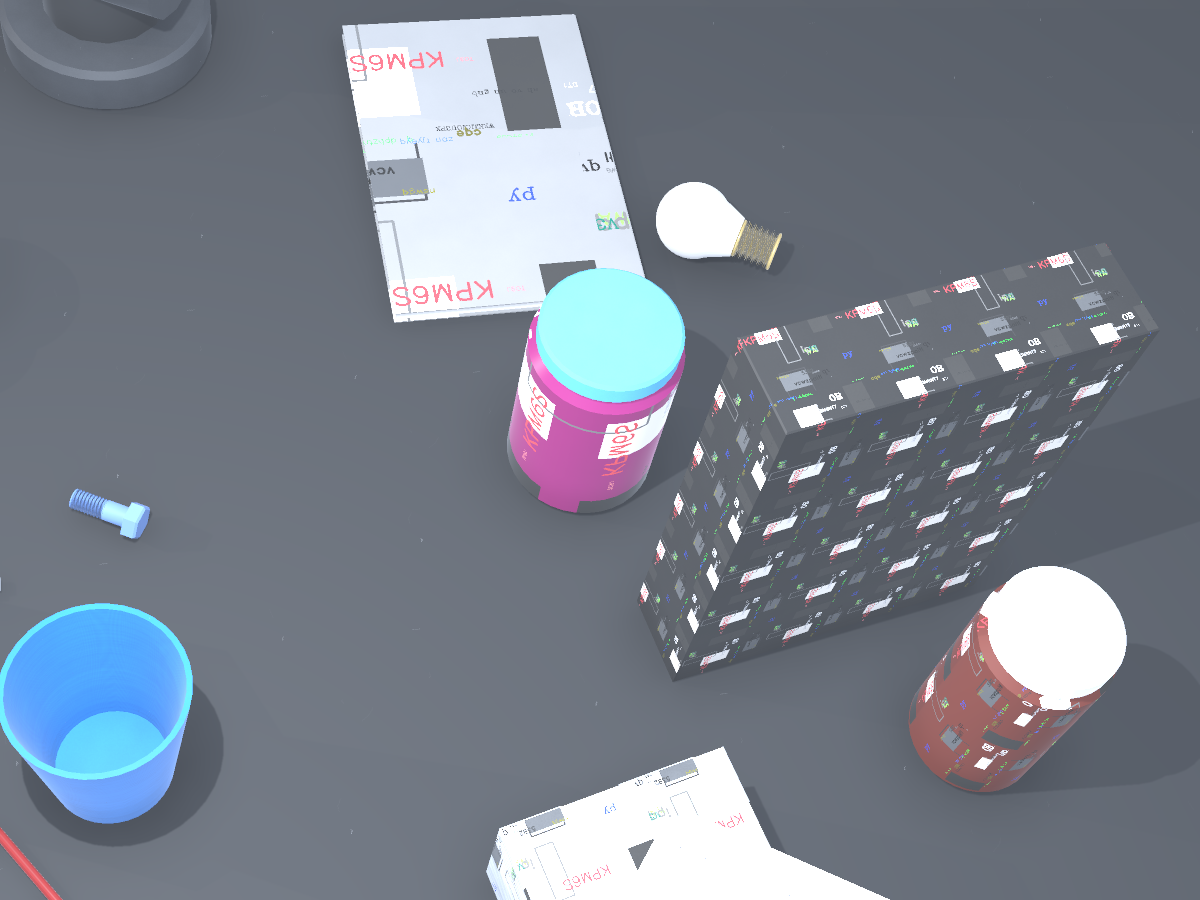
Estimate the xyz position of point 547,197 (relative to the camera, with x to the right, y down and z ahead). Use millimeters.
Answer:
(-34, -164, 1174)

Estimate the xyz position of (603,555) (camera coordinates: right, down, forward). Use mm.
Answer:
(2, 62, 1058)

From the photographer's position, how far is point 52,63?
113.9cm

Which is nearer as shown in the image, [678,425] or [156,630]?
[156,630]

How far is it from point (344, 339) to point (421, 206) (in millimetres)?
109

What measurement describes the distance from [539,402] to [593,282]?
0.236ft

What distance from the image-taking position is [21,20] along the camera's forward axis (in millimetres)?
1152

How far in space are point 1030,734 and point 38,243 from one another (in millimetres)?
654

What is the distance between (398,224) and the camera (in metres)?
1.15

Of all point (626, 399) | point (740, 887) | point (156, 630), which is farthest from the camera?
point (626, 399)

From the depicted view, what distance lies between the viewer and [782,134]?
4.087 ft

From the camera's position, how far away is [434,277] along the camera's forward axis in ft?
3.70

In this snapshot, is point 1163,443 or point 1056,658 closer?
point 1056,658

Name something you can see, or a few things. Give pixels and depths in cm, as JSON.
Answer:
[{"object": "bolt", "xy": [112, 512], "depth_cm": 100.9}, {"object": "bulb", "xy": [709, 226], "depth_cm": 114.2}]

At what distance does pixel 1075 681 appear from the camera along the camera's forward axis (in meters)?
0.90

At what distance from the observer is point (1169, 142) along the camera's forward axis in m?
1.30

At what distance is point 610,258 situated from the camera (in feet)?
3.79

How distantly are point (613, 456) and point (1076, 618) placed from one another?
0.870 ft
